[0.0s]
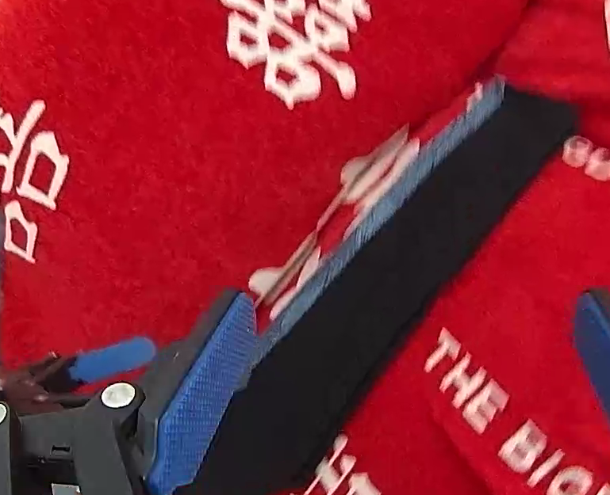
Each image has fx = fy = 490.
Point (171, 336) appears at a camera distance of 27.7 inches.
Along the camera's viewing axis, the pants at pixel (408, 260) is 21.9 inches out.
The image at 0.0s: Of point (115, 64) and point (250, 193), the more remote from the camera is point (250, 193).
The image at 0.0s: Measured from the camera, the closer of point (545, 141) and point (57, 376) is point (57, 376).
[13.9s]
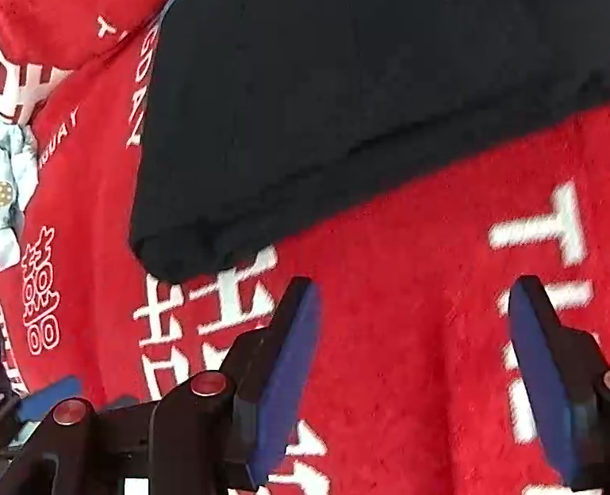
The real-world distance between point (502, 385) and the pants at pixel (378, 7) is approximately 6.7 inches.
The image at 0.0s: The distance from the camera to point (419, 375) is 19.3 inches.
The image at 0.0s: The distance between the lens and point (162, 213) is 24.5 inches.
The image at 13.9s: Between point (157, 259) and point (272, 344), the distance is 8.9 inches.
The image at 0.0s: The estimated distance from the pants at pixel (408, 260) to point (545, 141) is 8.2 inches.
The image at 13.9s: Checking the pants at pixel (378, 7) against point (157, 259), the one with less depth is the pants at pixel (378, 7).
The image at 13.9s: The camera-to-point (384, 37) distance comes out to 7.1 inches.
